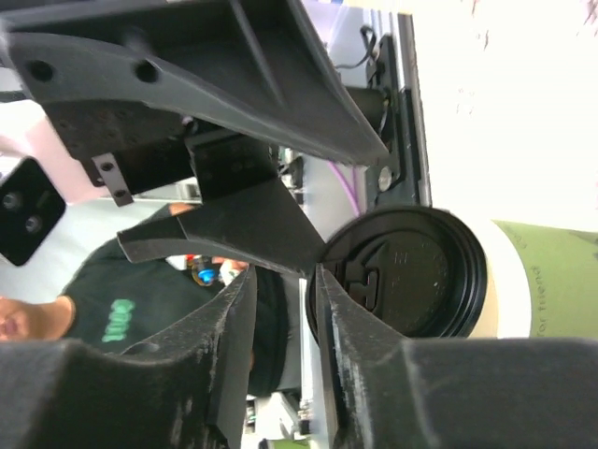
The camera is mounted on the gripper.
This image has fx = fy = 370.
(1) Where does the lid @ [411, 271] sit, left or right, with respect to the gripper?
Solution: right
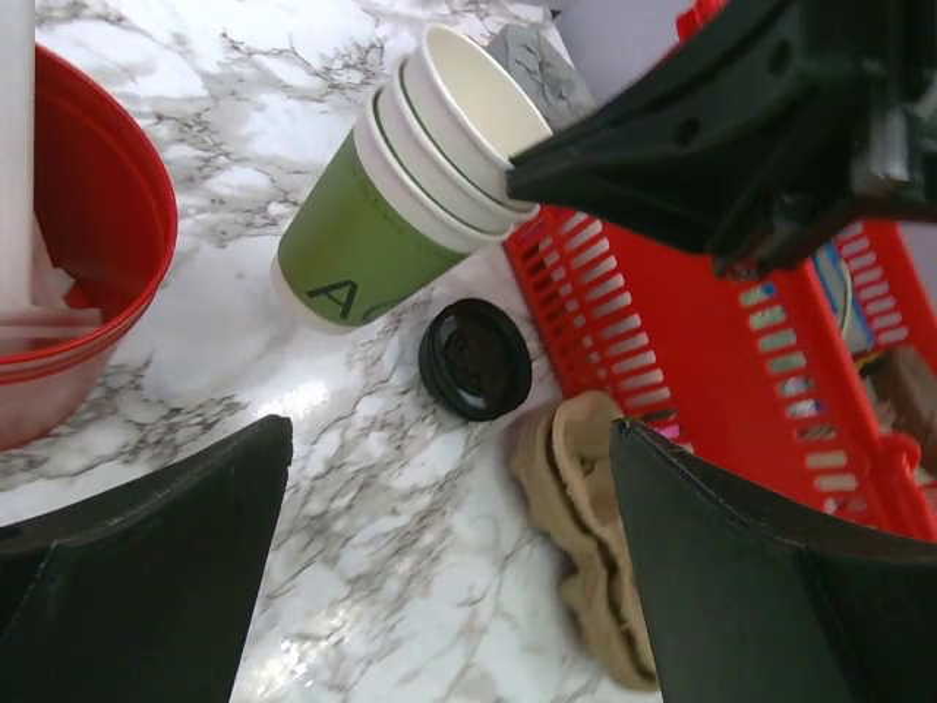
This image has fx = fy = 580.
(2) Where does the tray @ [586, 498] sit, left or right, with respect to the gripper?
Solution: right
